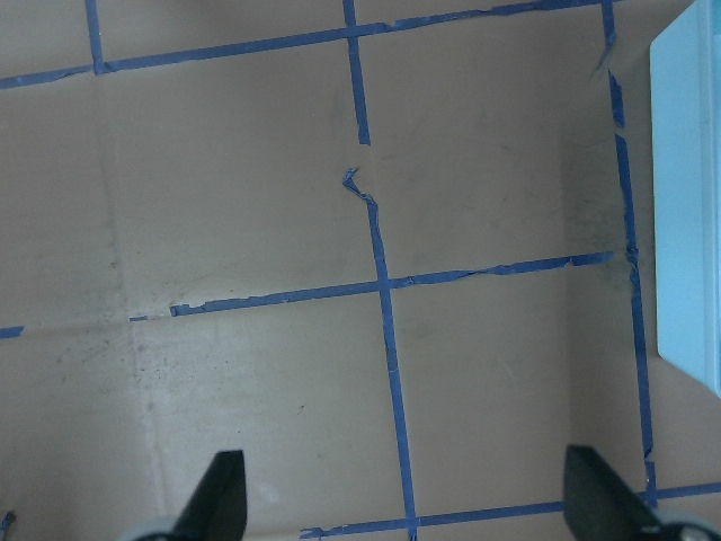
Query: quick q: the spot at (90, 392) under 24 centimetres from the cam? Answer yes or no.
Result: No
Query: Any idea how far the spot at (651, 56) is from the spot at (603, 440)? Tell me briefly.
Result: Straight line: 36.7 centimetres.
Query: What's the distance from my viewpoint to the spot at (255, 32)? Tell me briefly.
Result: 48.9 centimetres or so.
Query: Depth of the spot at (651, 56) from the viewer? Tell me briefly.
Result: Looks like 47.9 centimetres.
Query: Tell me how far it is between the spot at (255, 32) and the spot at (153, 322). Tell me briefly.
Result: About 29.7 centimetres apart.
